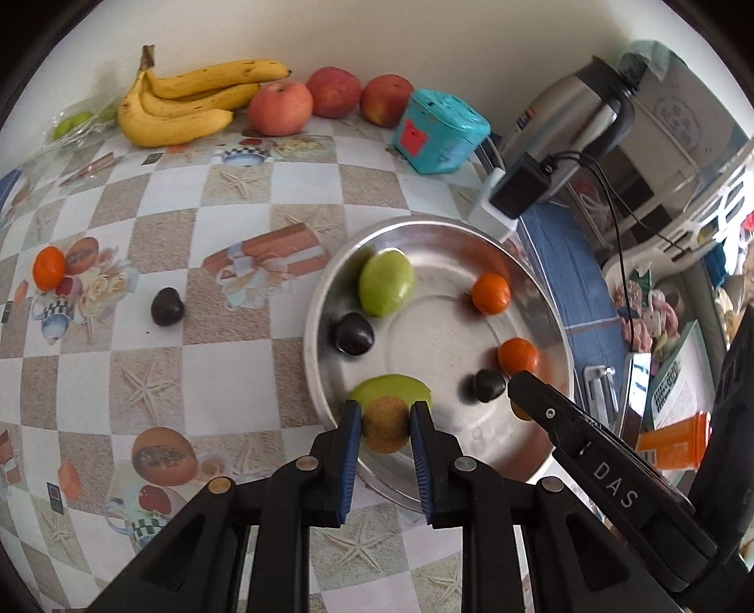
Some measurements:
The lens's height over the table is 7 inches.
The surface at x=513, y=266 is 1 inch above the table.
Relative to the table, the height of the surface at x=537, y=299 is 1 inch.
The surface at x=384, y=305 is 1 inch above the table.
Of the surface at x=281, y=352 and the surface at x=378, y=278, the surface at x=281, y=352 is lower.
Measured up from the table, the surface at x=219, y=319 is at 0 inches.
